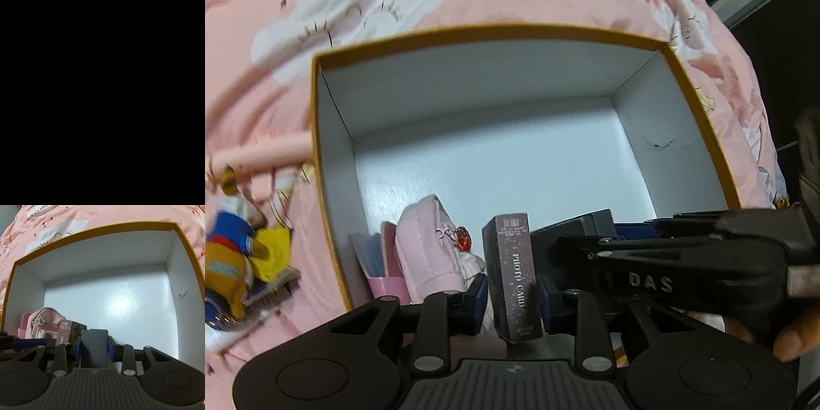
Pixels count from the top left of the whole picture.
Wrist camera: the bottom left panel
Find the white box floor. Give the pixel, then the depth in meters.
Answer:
[121,306], 0.221 meters

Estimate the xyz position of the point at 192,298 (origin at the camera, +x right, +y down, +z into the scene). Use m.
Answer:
(0.120, -0.013, 0.123)

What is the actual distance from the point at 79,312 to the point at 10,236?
0.62m

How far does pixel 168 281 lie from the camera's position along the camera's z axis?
0.21 m

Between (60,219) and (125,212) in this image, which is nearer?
(125,212)

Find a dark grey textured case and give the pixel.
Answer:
(95, 345)

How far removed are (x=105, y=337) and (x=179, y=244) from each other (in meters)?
0.16

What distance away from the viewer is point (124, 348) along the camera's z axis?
93 mm

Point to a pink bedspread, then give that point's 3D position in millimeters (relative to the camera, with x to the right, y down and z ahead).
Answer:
[41,225], at (-240, -339, 347)

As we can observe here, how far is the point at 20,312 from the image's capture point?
7.63 inches

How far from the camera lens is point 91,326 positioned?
0.738ft

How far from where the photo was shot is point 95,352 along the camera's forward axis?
125mm

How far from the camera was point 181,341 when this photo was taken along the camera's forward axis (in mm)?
163

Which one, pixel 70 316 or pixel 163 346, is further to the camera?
pixel 70 316

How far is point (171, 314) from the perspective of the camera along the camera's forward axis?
192 mm

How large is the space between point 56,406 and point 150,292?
8.72 inches

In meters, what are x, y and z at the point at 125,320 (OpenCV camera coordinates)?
(0.041, 0.023, 0.212)

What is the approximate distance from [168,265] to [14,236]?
70.3 cm

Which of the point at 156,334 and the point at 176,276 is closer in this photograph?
the point at 176,276

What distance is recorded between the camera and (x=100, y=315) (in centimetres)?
22.6
